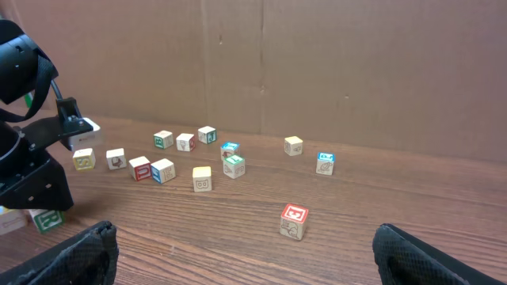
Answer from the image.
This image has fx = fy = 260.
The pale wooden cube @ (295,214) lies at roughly 335 mm from the camera.
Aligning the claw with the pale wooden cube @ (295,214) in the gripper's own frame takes 56 mm to the right and 154 mm down.
